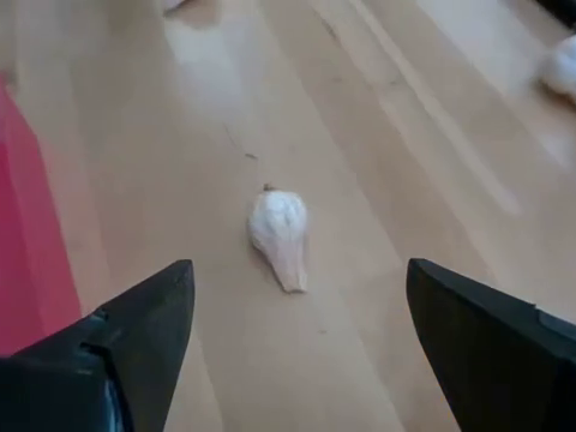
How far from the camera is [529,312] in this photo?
0.076 meters

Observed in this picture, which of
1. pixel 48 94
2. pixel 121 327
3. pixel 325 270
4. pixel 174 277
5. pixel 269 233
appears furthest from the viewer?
pixel 48 94

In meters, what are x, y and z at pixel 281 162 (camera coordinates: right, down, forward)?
(-0.006, -0.040, 0.298)

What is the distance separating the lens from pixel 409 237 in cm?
27.1

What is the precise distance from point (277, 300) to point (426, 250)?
0.343ft

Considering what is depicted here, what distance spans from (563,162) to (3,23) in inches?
20.51

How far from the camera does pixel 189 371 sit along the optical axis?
0.231m

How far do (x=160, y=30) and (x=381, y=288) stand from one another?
1.015 ft

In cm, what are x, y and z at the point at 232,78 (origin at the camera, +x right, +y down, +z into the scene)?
(-4.9, -11.9, 33.7)

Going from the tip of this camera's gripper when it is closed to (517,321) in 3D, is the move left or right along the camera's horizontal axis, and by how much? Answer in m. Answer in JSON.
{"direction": "right", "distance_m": 0.039}

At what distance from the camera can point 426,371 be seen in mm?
233

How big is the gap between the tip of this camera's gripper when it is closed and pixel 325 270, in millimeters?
153

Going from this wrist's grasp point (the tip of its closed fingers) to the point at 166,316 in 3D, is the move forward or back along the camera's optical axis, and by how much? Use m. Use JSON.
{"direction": "back", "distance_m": 0.027}

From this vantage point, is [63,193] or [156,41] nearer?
[63,193]

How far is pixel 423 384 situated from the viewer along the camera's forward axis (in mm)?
230

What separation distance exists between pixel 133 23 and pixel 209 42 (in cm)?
8.4

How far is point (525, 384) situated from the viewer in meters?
0.067

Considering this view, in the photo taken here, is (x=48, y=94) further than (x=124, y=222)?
Yes

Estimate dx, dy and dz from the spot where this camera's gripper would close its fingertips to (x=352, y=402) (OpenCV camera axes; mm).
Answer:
(34, 88, 116)

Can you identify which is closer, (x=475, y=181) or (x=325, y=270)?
(x=325, y=270)

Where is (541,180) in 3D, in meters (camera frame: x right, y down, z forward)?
(0.181, -0.025, 0.292)

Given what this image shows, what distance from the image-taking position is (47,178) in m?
0.291

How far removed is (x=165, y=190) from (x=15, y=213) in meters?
0.114

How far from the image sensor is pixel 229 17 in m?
0.373

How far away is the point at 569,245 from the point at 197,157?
10.42 inches

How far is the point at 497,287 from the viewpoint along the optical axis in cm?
25.6

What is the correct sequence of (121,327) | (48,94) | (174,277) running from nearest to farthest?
1. (121,327)
2. (174,277)
3. (48,94)
